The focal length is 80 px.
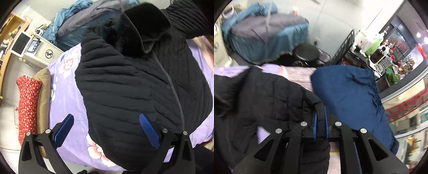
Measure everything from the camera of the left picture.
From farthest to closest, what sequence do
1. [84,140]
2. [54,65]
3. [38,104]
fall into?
[54,65]
[38,104]
[84,140]

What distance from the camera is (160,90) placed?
0.197m

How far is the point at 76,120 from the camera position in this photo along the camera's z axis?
0.302 meters

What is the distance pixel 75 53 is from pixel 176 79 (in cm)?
49.7

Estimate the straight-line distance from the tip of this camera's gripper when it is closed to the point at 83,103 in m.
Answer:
0.200

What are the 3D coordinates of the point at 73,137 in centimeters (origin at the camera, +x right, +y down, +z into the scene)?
(-14.3, 20.4, 29.0)

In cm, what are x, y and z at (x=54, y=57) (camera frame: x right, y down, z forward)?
(-79.3, -48.4, 99.2)

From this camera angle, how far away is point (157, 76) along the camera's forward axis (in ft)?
0.684

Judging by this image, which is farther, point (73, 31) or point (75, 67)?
point (73, 31)

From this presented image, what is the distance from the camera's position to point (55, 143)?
0.176 ft

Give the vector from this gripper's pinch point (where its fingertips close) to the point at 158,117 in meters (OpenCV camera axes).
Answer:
(0.135, 0.037, 0.042)

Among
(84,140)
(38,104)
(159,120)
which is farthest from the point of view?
(38,104)

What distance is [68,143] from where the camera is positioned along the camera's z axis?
0.294 metres

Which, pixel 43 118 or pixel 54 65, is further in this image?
pixel 54 65

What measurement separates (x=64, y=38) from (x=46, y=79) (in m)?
1.058

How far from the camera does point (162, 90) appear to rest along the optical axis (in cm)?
19.3

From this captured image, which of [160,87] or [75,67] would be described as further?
[75,67]

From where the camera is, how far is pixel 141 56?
0.776 ft

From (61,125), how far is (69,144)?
1.079 feet

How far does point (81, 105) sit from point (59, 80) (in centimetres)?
24.6

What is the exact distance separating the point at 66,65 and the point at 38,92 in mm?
232

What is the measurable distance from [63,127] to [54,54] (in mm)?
1309

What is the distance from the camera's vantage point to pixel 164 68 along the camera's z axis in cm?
20.2

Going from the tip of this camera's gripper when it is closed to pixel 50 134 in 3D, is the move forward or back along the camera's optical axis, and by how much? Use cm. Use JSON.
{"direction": "back", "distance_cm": 7.4}

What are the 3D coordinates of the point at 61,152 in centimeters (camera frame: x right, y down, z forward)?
(-24.1, 33.4, 29.6)

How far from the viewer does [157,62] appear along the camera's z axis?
217mm

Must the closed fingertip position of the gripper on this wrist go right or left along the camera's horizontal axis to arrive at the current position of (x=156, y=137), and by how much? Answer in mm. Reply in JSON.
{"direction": "right", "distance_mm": 47}
